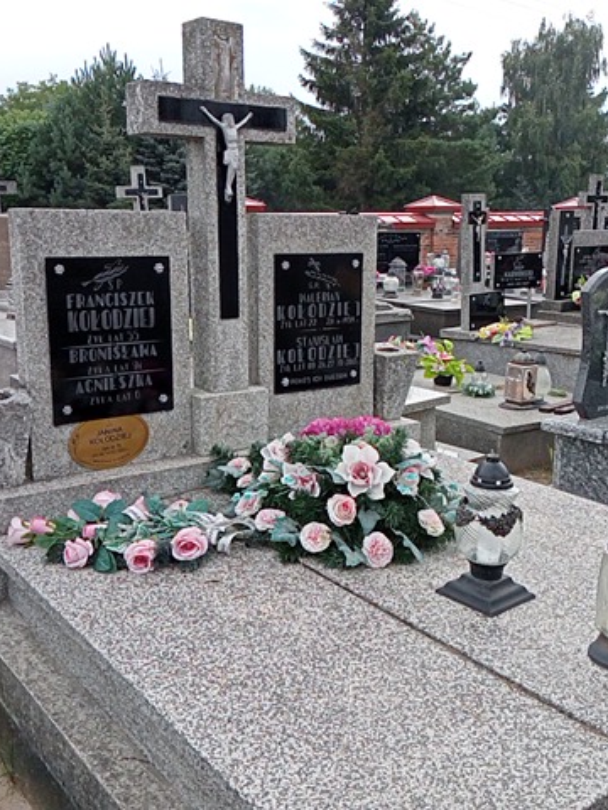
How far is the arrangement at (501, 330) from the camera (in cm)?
575.6
